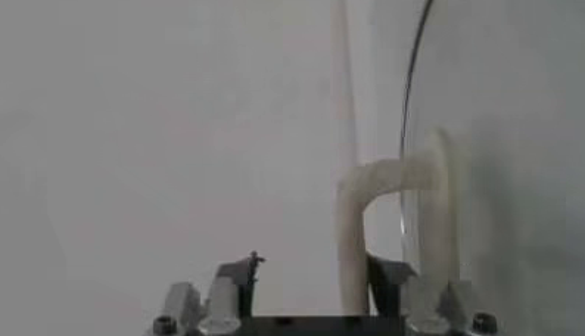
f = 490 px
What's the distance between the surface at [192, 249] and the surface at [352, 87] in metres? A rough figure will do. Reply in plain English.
The straight-line distance between the surface at [192, 249] and the surface at [352, 87] is 0.26 metres.
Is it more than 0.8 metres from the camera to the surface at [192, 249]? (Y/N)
N
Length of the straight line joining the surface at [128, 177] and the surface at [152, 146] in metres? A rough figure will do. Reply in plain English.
The surface at [152, 146] lies at a distance from the surface at [128, 177] of about 0.04 metres.
